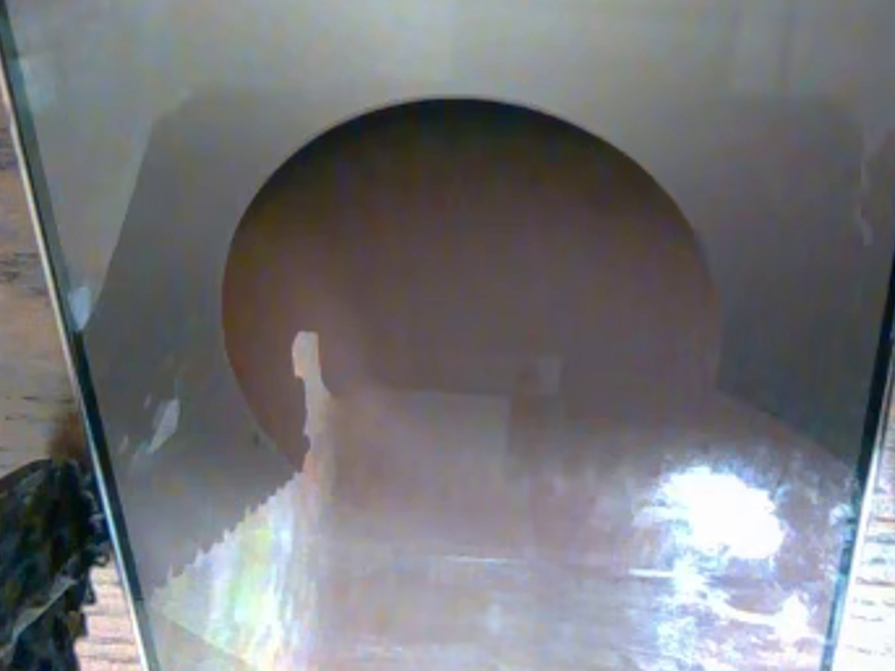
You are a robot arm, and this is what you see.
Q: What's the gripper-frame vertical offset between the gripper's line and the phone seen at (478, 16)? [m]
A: up 0.056
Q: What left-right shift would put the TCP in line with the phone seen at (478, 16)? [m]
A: left 0.004
